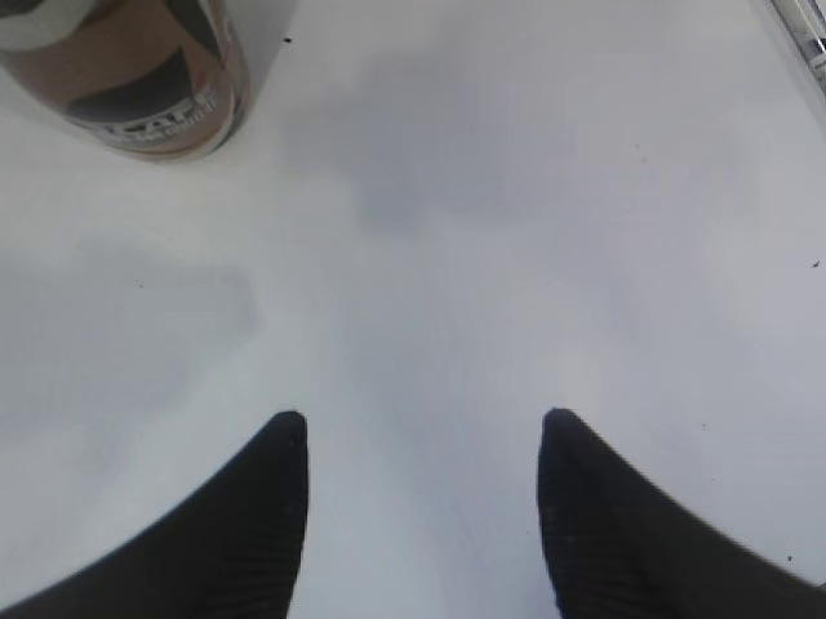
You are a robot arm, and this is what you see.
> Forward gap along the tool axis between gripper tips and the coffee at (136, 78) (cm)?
5.4 cm.
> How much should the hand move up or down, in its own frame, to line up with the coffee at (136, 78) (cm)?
Up 6.5 cm.
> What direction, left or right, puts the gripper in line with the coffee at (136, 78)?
Left.
